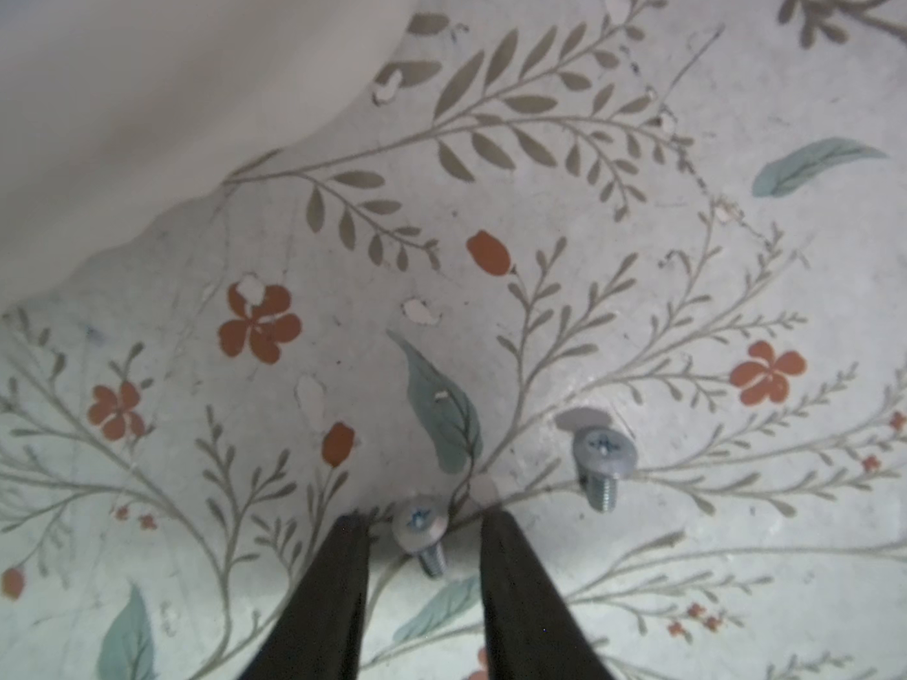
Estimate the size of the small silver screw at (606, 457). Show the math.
Actual size ≈ 1.6 cm
Edge pixels: (599, 427), (616, 499)
Size in pixels = √((616 − 599)² + (499 − 427)²) = 74 px
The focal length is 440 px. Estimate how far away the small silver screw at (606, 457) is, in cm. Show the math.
Depth = focal length × actual size ÷ size in pixels = 440 × 1.6 ÷ 74 = 9.5 cm
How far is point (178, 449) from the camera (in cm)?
9.1
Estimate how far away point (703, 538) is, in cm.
9.5
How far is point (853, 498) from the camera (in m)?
0.093
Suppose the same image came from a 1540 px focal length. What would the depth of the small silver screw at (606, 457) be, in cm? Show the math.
Depth = focal length × actual size ÷ size in pixels = 1540 × 1.6 ÷ 74 = 33.3 cm
